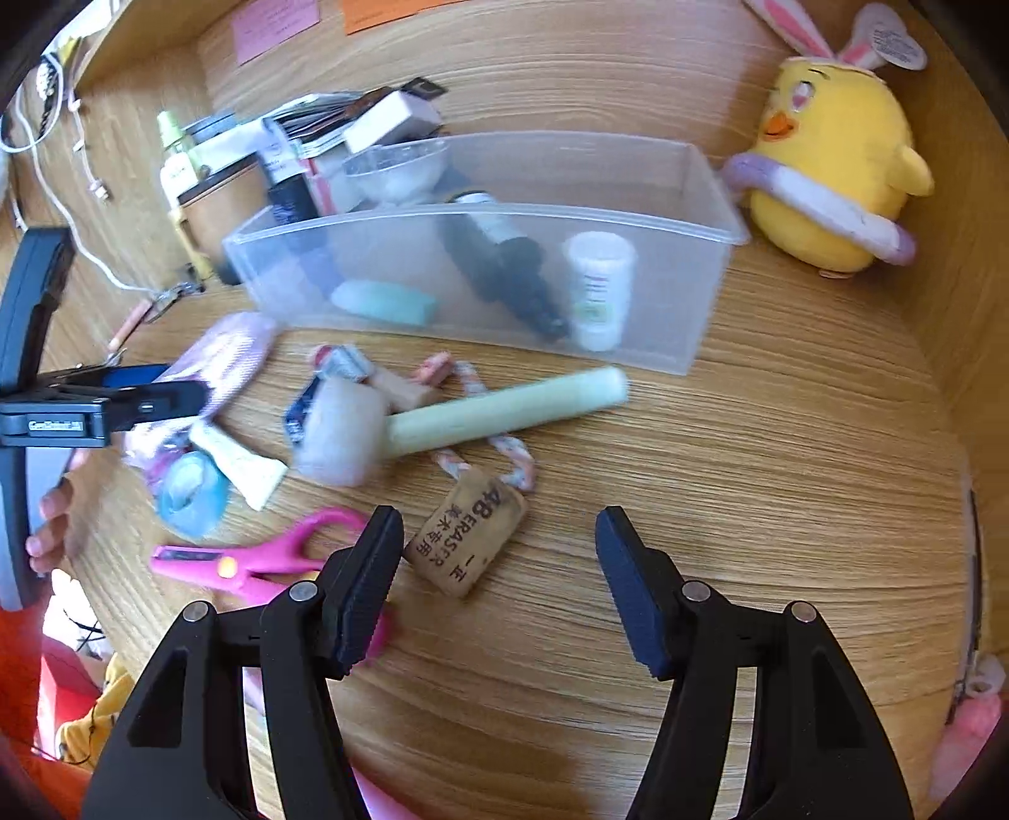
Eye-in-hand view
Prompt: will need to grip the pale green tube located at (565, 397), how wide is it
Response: 1.5 centimetres.

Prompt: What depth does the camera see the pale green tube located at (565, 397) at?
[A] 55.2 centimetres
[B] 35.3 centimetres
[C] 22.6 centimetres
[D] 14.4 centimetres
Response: [D] 14.4 centimetres

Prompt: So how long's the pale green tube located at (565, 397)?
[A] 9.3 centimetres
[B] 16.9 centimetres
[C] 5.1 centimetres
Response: [A] 9.3 centimetres

